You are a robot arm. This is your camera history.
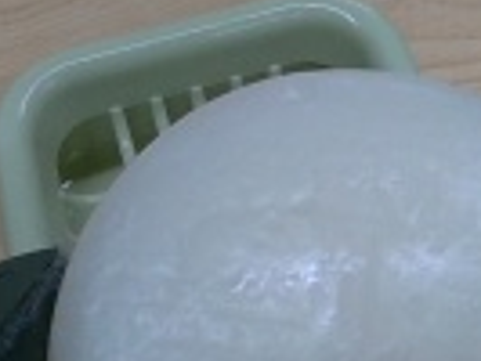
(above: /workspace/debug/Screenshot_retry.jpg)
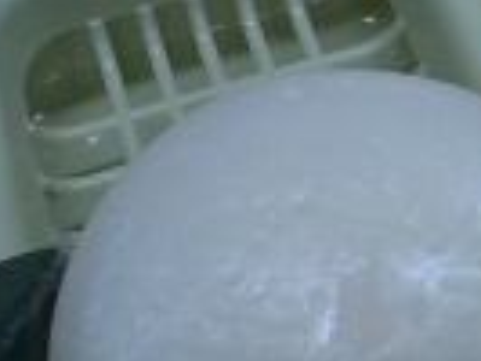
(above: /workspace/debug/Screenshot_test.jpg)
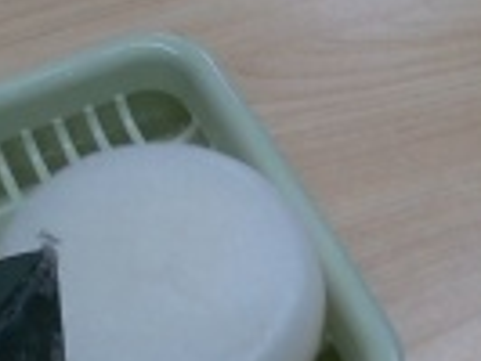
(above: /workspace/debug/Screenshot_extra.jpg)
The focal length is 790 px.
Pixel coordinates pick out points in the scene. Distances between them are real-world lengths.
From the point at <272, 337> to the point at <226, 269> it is 1.7 cm.
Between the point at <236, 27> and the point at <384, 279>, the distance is 9.9 cm.
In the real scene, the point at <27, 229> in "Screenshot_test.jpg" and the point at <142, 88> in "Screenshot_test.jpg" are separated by 3.6 cm, point to point.
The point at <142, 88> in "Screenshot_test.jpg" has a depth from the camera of 13.7 cm.
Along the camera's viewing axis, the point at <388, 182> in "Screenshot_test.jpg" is 7.3 cm out.
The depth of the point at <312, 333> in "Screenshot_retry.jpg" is 6.7 cm.
